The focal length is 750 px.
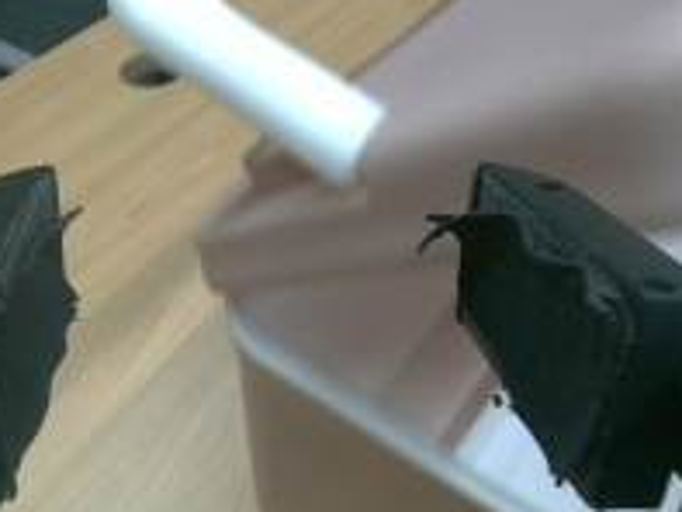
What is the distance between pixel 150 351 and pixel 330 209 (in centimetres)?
22.5

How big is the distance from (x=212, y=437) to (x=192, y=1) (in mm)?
222

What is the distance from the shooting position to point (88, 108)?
0.496 m

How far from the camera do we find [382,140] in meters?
0.147

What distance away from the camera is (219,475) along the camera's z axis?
316 millimetres

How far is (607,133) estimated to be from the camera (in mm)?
130

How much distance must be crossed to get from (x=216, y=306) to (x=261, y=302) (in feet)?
0.552

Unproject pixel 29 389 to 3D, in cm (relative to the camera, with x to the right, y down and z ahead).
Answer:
(-3.7, 1.6, 8.5)

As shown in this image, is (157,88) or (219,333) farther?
(157,88)

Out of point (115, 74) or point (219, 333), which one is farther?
point (115, 74)

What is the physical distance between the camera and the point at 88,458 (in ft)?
1.039

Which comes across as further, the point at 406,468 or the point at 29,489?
the point at 29,489

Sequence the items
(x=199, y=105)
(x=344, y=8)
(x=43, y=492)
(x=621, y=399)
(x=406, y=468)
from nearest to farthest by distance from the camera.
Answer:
(x=621, y=399) → (x=406, y=468) → (x=43, y=492) → (x=199, y=105) → (x=344, y=8)

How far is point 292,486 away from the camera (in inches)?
9.80

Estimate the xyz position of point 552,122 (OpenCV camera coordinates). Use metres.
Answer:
(0.034, -0.022, 0.132)

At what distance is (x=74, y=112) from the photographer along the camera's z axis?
19.43 inches

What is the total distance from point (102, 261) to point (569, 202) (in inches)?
13.34

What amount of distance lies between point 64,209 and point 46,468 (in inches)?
6.67

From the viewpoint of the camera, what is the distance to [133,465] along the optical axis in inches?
12.44

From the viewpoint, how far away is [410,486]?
0.198m

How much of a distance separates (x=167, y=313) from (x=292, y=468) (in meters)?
0.159

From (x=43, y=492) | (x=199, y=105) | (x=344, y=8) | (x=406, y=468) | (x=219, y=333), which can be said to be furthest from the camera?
(x=344, y=8)

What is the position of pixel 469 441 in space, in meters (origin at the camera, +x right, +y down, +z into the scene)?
(0.032, 0.048, 0.202)
